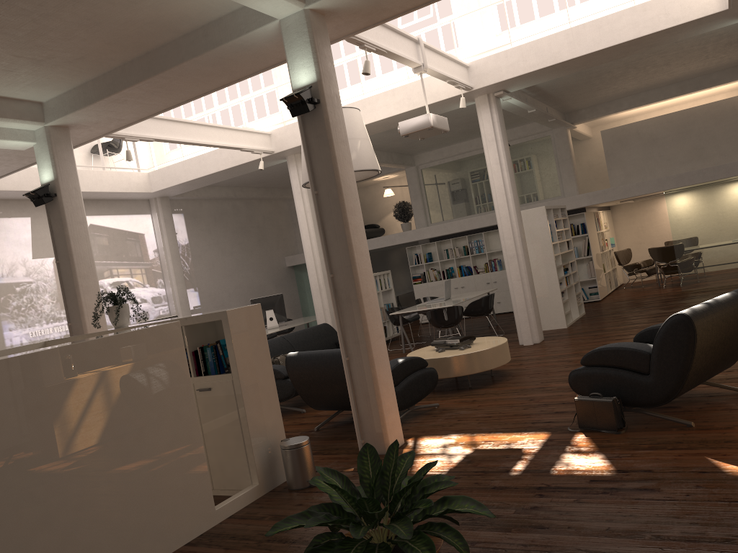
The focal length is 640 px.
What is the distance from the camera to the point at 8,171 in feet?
38.2

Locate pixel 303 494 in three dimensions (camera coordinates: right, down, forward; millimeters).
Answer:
(-648, 2144, 6285)

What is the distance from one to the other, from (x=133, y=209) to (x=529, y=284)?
34.5 ft

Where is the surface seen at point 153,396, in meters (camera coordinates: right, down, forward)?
(-1.85, 1.03, 5.51)

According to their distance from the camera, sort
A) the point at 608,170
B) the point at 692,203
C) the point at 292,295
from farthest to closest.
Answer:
the point at 292,295 → the point at 608,170 → the point at 692,203

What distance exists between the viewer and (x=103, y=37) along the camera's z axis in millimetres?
7570

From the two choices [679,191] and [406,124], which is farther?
[679,191]

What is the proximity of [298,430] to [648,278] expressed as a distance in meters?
15.9

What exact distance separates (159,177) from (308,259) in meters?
4.55

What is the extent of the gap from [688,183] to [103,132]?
1340 cm

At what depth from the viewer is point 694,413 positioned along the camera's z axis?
6.53 metres

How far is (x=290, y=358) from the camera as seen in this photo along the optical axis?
8.60 metres

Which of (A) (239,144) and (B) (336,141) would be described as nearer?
(B) (336,141)

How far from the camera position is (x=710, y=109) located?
54.8 feet

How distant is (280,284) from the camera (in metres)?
21.8

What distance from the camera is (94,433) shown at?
4971 mm

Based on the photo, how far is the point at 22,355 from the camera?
4.58 metres

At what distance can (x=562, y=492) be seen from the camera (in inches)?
204

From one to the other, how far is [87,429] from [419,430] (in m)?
4.07

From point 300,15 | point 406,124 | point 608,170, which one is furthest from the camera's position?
point 608,170

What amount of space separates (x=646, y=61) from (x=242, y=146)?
28.8ft

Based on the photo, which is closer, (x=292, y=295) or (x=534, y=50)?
(x=534, y=50)

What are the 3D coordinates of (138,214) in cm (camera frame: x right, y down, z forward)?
(-614, -166, 1704)
